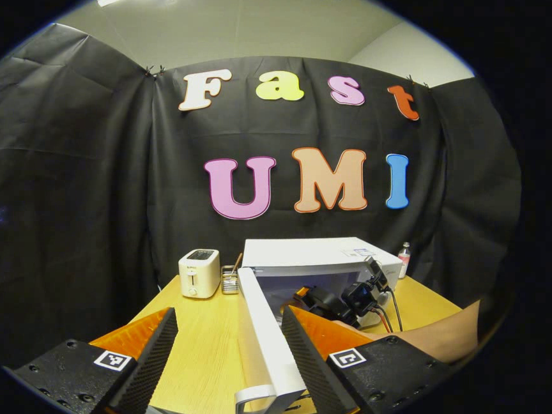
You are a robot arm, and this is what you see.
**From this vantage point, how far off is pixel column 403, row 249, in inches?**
Close to 29.7 in.

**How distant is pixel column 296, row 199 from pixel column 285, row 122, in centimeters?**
Estimated: 39.0 cm.

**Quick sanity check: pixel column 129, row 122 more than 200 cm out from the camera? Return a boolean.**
False

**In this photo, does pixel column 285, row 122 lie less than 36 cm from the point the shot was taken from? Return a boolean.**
False

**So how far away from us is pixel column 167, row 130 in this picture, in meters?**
Roughly 0.802 m.

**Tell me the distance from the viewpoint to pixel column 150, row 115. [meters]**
It's about 0.777 m away.

